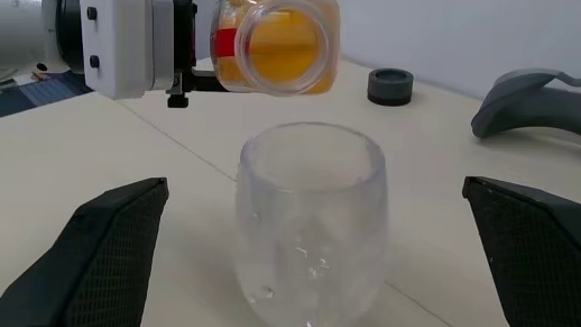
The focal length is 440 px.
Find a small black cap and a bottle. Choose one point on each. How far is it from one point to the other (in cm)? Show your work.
Small black cap: pixel (390, 84), depth ≈ 62.5 cm
Bottle: pixel (273, 39), depth ≈ 19.2 cm
Offset in the image plane ≈ 17.5 cm
Depth offset = 62.5 - 19.2 = 43.3 cm
Distance = √(offset in the image plane² + depth offset²) = √(17.5² + 43.3²) = 46.7 cm
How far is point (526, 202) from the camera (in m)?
0.079
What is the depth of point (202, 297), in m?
0.337
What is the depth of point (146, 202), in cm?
8.8
